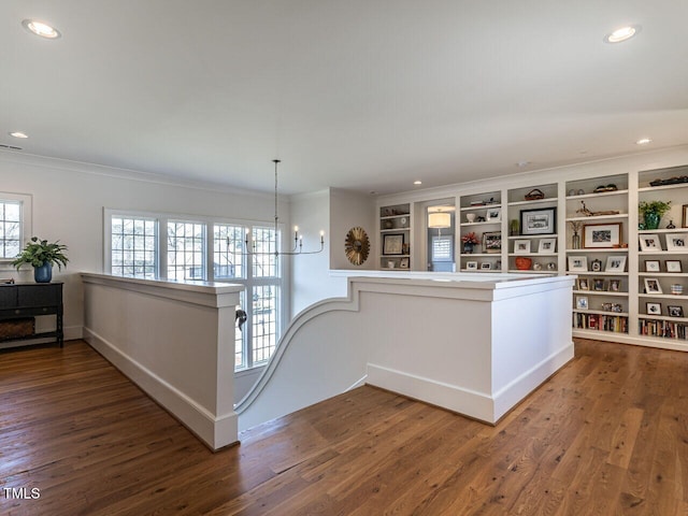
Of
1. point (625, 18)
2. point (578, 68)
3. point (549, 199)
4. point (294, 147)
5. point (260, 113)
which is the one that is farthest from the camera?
point (549, 199)

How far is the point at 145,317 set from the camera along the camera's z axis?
3.07 metres

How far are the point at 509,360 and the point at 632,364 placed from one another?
7.21 ft

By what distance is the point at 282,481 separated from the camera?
71.2 inches

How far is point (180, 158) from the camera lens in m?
4.79

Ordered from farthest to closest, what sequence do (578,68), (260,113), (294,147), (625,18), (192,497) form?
1. (294,147)
2. (260,113)
3. (578,68)
4. (625,18)
5. (192,497)

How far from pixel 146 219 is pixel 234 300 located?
4530 mm

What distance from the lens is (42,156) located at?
473 centimetres

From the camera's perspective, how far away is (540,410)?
2.69 m

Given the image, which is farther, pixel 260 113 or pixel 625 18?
pixel 260 113

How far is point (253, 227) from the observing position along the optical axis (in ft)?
23.3

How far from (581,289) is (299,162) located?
14.6ft

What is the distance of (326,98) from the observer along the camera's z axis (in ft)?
9.93

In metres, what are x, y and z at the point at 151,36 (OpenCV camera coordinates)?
(-1.16, -1.33, 2.19)

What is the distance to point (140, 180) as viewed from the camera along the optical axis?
568 cm

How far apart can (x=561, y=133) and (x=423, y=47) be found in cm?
238

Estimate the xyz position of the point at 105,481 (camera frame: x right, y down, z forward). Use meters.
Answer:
(-1.18, 1.11, 1.81)

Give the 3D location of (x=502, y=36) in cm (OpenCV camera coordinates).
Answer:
(95, -133, 218)

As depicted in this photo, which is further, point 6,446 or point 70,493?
point 6,446

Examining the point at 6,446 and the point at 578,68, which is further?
the point at 578,68

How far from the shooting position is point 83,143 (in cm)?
417

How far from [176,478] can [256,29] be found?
2485mm

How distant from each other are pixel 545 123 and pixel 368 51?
218cm
